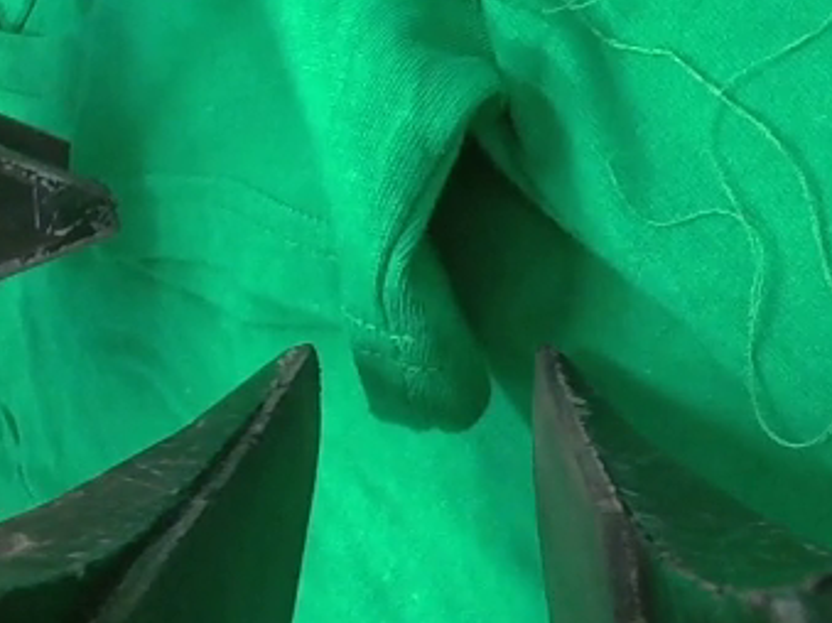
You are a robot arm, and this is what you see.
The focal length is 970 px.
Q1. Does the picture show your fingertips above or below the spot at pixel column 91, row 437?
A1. In the picture, the fingertips are above the spot at pixel column 91, row 437.

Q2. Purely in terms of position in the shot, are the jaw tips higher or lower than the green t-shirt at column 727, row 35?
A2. In the shot, the jaw tips appear lower than the green t-shirt at column 727, row 35.

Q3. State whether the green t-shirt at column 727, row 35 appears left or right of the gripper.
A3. Looks like right.

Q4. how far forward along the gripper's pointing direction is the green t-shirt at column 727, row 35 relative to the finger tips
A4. Around 0.021 m forward.

